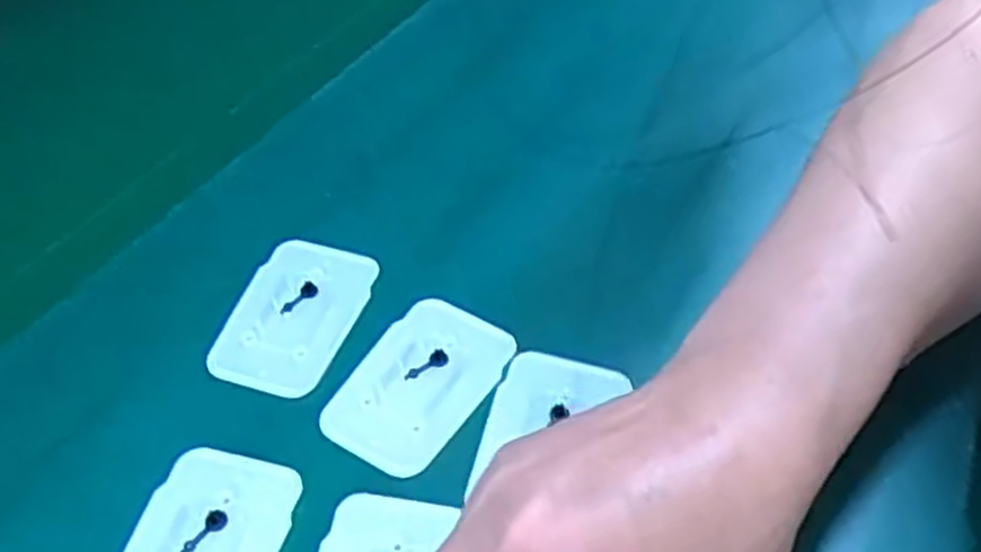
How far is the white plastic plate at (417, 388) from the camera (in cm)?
31.5
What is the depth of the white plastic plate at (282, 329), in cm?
33.5
